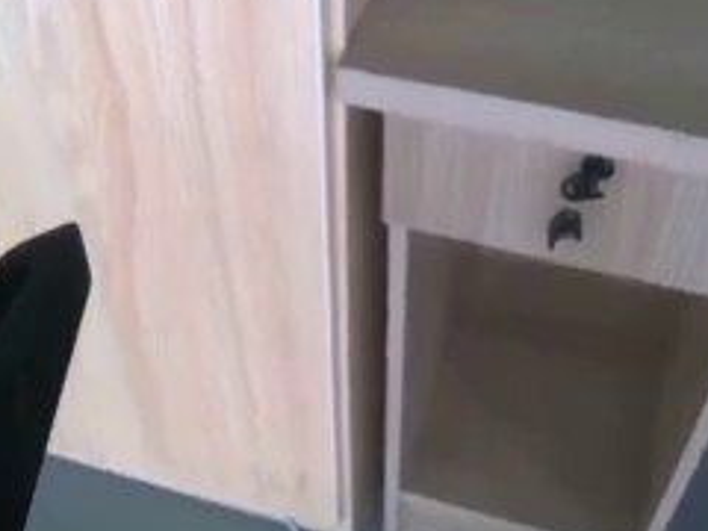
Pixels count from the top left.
point <382, 25> depth value - 64 cm
point <181, 382> depth value - 90 cm
point <190, 299> depth value - 81 cm
point <414, 89> depth value - 60 cm
